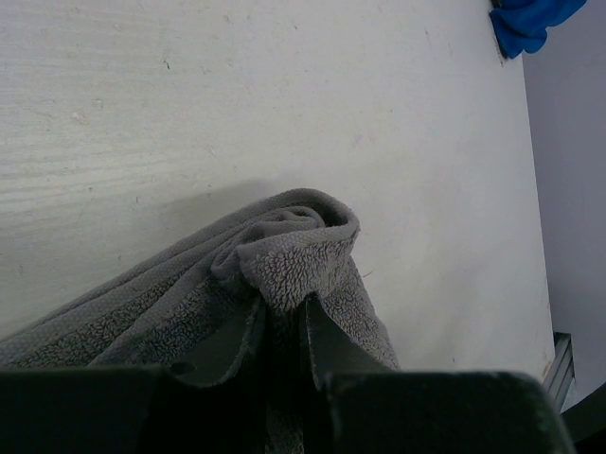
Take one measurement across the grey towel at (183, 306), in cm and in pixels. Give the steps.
Actual span ≈ 12.1 cm
Edges: (6, 338), (359, 276)
Span in pixels = √((359 − 6)² + (338 − 276)²) = 358 px
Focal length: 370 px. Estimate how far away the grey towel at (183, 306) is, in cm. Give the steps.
Distance = focal length × actual span ÷ span in pixels = 370 × 12.1 ÷ 358 = 12.5 cm
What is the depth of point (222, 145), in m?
0.162
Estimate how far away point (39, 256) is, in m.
0.115
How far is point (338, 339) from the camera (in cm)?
9.1
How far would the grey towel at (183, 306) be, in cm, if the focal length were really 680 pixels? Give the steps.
Distance = focal length × actual span ÷ span in pixels = 680 × 12.1 ÷ 358 = 23.0 cm
